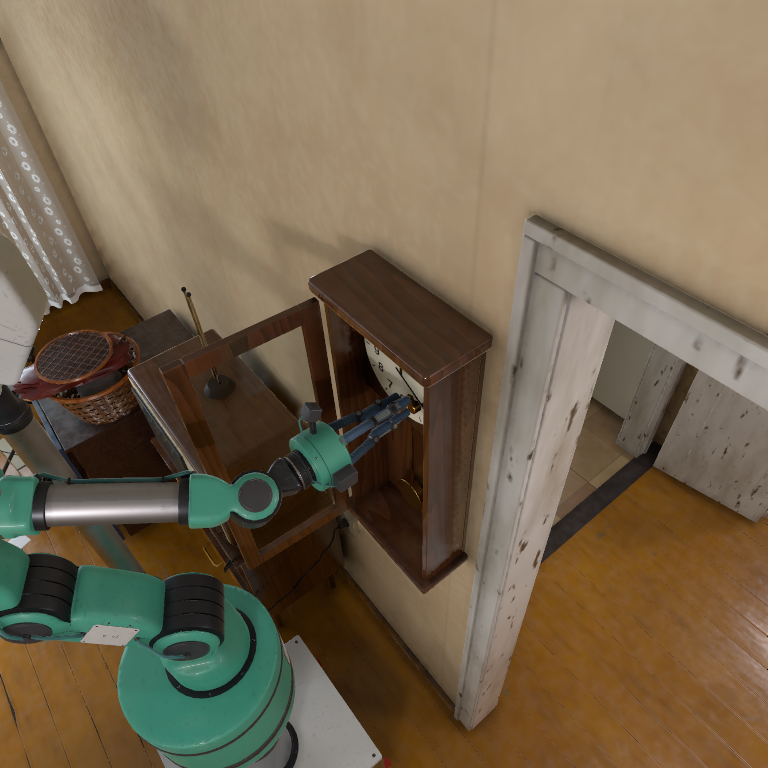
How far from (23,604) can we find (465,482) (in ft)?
2.563

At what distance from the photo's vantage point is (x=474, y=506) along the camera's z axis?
126.2 centimetres

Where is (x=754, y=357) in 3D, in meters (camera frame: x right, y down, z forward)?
(0.345, -0.025, 0.568)

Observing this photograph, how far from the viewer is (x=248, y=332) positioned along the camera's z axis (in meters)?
0.984

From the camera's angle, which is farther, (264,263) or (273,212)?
(264,263)

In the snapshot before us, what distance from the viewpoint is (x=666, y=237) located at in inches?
23.80

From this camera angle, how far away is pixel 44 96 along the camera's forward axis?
9.299 ft

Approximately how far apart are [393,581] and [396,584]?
17mm

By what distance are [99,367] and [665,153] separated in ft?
6.648

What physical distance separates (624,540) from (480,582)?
1.544 m

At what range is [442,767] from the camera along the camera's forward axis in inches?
83.31

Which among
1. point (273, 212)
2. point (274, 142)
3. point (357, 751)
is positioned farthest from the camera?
point (357, 751)

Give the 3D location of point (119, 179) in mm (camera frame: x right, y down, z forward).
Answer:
(-1051, -813, 2424)

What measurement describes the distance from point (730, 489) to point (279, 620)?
78.98 inches

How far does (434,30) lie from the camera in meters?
0.716

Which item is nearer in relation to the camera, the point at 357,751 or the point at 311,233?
the point at 311,233

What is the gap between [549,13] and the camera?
0.588 m

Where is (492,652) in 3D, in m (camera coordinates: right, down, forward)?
(0.294, 0.727, 1.653)

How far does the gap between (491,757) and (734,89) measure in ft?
7.388

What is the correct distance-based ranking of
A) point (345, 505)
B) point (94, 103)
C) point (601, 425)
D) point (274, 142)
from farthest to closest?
point (601, 425) → point (94, 103) → point (345, 505) → point (274, 142)

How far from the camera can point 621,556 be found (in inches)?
103.11

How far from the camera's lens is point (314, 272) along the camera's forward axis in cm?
133.6

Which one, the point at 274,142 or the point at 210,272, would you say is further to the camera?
the point at 210,272
